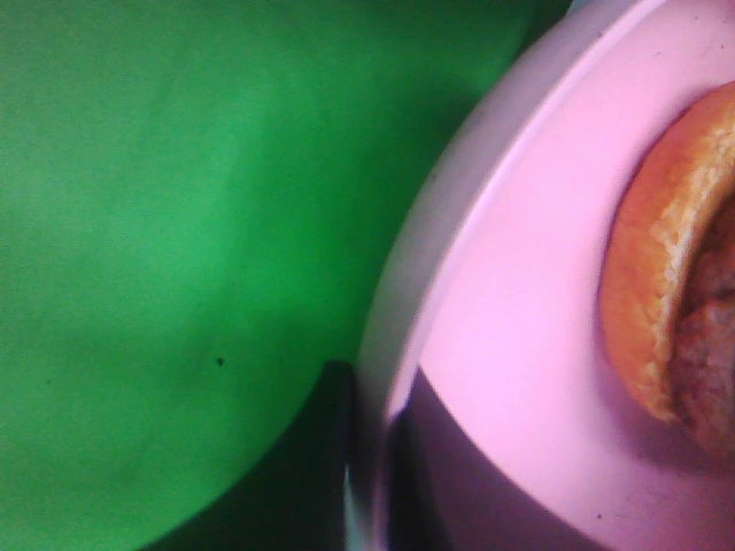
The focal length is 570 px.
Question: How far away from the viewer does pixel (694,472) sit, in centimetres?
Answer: Approximately 16.9 centimetres.

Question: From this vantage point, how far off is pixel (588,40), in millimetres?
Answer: I'd say 87 millimetres.

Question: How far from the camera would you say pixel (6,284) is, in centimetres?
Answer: Roughly 16.4 centimetres.

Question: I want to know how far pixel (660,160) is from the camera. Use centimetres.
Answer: 14.1 centimetres or so.

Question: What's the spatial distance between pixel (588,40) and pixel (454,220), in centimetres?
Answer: ~3.3 centimetres

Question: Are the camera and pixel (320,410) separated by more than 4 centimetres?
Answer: yep

